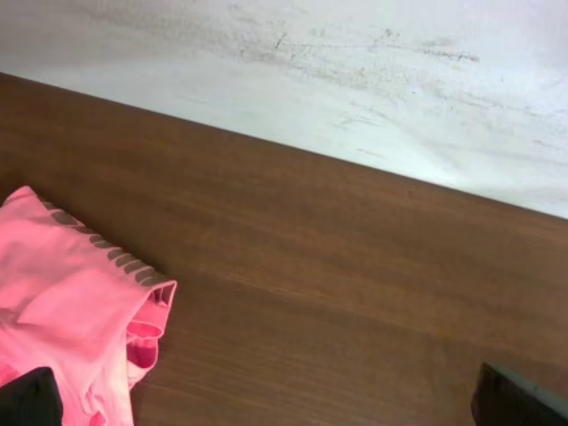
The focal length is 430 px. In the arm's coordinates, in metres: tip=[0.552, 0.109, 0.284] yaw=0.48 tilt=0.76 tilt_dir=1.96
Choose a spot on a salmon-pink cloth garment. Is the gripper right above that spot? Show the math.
Salmon-pink cloth garment: at (30, 297)
Where the gripper would land: (240, 375)
Offset right in the image ≈ -0.160 m
Offset up in the image ≈ 0.054 m
Image right, in the arm's axes = (cos(yaw), sin(yaw)) = (cos(0.48), sin(0.48)) = (0.887, 0.462)
Image up, in the arm's axes = (-sin(yaw), cos(yaw)) = (-0.462, 0.887)
Move = offset right × image right + offset up × image up = -0.160 × (0.887, 0.462) + 0.054 × (-0.462, 0.887) = (-0.167, -0.026) m
Target = tip + move = (0.552, 0.109) + (-0.167, -0.026) = (0.385, 0.083) m
Distance to move = √((-0.167)² + (-0.026)²) = 0.169 m
Lined up (within 0.02 m)? 0.169 ≥ 0.02, so no
